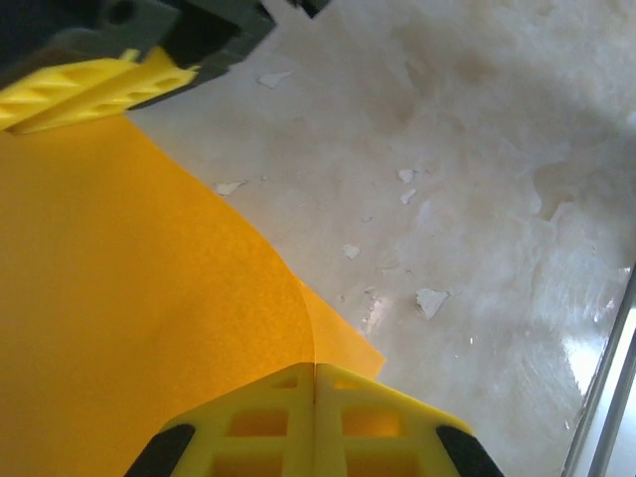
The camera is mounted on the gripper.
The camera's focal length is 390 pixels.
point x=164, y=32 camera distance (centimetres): 8.1
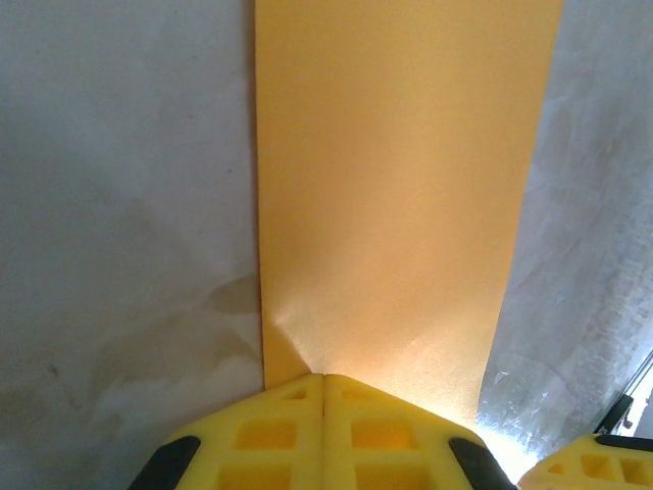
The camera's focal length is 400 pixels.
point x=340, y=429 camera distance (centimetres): 6.7
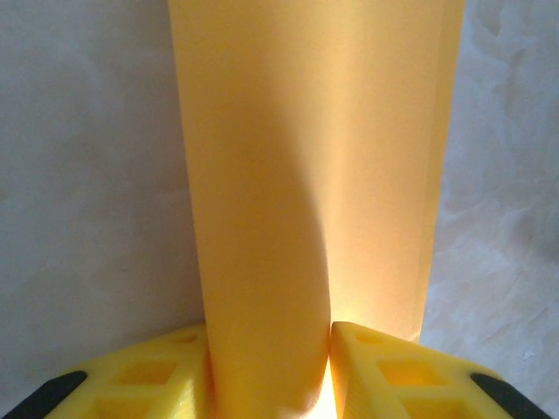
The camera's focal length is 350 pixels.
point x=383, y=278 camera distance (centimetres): 11.3
